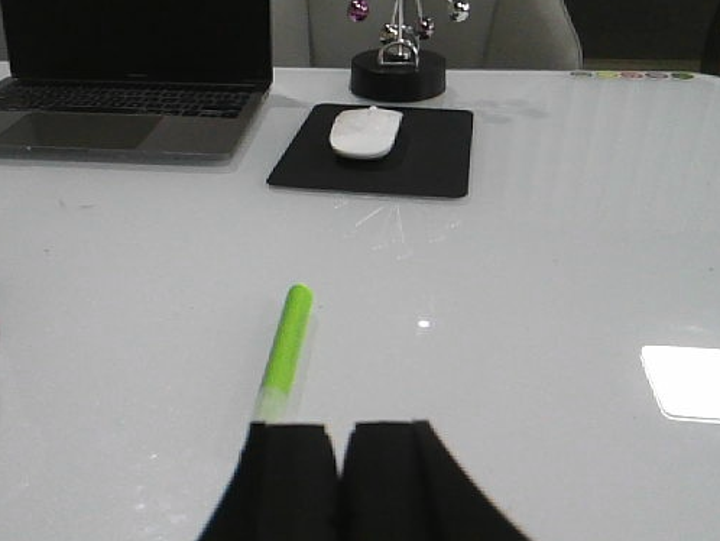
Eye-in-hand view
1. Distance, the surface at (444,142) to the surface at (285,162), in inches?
5.9 inches
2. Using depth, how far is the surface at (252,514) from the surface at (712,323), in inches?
15.7 inches
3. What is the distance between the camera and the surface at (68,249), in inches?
19.2 inches
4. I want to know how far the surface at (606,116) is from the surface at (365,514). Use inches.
27.5 inches
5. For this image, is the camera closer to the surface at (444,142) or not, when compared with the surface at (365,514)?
no
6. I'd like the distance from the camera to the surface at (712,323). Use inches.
16.7 inches
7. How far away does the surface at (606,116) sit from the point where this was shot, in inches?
28.5 inches
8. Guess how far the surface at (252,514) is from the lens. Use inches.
3.6 inches
